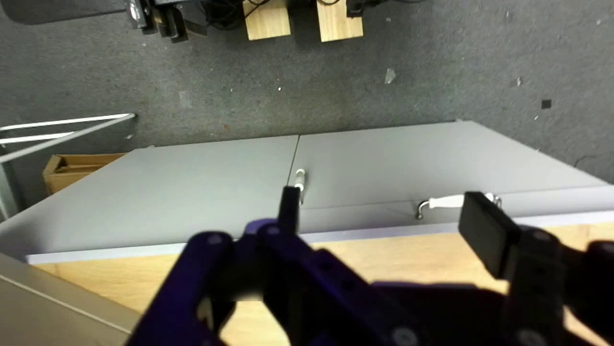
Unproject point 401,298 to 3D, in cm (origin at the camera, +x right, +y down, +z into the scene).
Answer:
(2.4, 3.2, 9.0)

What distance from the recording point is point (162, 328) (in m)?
0.078

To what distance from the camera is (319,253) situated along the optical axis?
0.328ft

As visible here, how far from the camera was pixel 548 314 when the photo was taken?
7.5cm

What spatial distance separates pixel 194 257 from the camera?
0.103m

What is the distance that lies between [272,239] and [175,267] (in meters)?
0.030

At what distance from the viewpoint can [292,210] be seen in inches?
5.37

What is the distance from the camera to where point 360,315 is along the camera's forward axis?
0.074m

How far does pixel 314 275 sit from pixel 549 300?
55 millimetres

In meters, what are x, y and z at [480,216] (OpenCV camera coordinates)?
(0.070, 0.017, 0.143)

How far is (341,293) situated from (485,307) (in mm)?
37

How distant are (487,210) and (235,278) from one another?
100 mm

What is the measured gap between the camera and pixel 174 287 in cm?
9.0

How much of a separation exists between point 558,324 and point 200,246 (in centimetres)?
9.2

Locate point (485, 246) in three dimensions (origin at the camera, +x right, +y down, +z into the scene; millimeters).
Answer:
(70, 29, 140)

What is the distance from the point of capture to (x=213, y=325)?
96 millimetres

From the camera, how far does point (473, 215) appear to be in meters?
0.151
